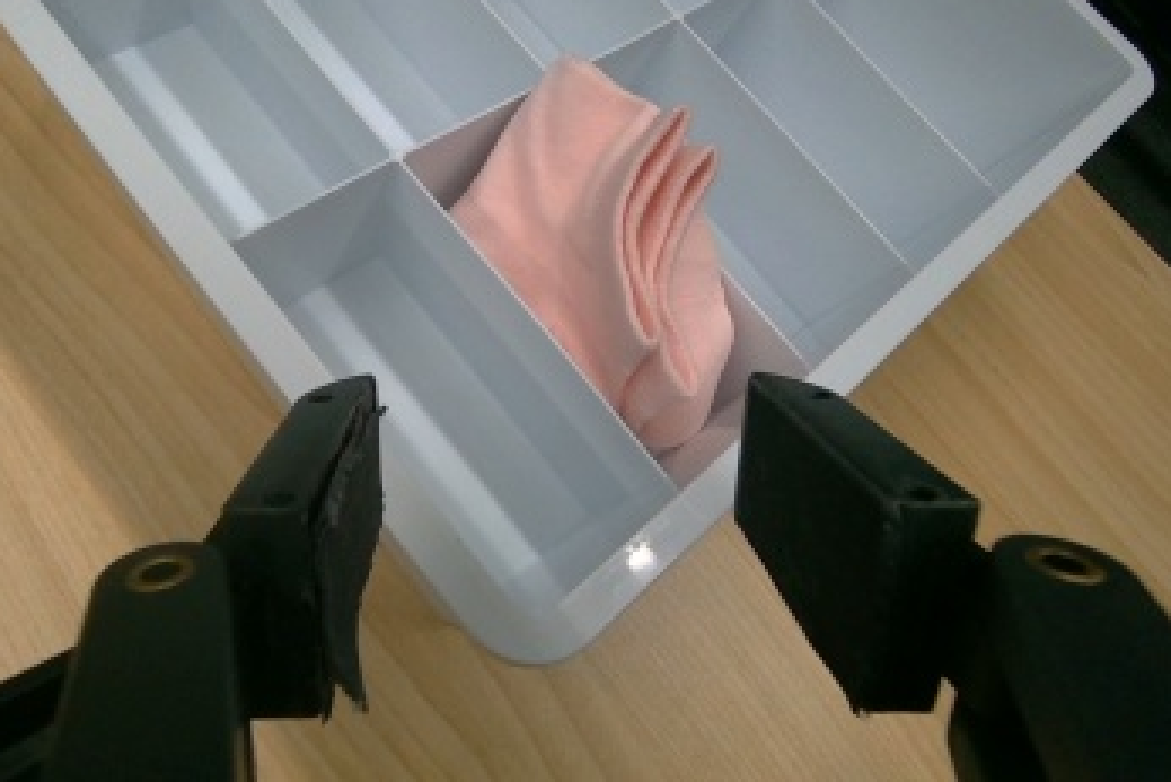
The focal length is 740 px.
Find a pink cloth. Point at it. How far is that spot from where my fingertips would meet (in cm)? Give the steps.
Where the fingertips would meet: at (558, 418), depth ≈ 11.2 cm
Pink cloth: at (621, 258), depth ≈ 18.3 cm
Forward = object depth − fingertip depth = 18.3 − 11.2 = 7.1 cm
Right of the fingertips ≈ 2.1 cm
Down from the fingertips ≈ -3.5 cm
Straight-line distance = √(forward² + right² + down²) = √(7.1² + 2.1² + (-3.5)²) = 8.2 cm
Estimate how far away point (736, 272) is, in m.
0.279
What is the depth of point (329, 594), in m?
0.074
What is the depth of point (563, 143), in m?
0.211
